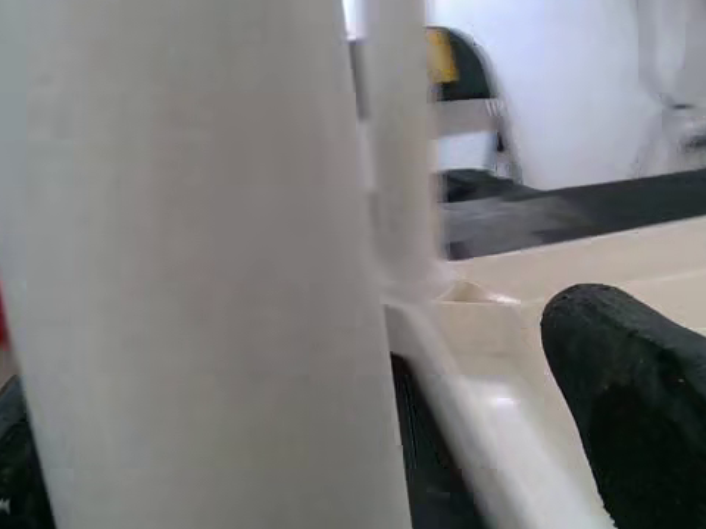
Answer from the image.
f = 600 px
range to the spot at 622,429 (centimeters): 8
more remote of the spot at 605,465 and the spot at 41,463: spot at 605,465
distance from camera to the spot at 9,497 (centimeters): 6
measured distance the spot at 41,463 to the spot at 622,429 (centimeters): 7
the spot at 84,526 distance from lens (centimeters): 6
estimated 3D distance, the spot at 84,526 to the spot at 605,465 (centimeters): 6
